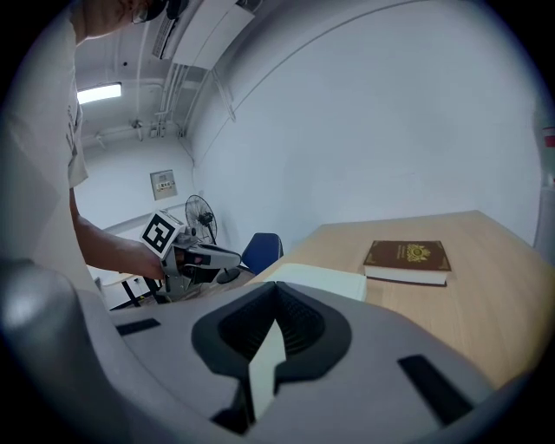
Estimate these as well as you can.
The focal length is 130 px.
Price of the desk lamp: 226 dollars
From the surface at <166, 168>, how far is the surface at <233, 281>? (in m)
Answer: distance from the surface at <166, 168> to the surface at <233, 281> is roughly 2.47 metres
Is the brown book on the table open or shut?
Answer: It's shut
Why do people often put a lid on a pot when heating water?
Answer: A lid traps heat and steam, so the water boils faster.
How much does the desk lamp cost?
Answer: 226 dollars
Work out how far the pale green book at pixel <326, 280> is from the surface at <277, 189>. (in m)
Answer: The distance of the pale green book at pixel <326, 280> from the surface at <277, 189> is about 0.96 metres.
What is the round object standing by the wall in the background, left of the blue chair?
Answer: It is an electric fan.
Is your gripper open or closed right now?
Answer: Mostly closed
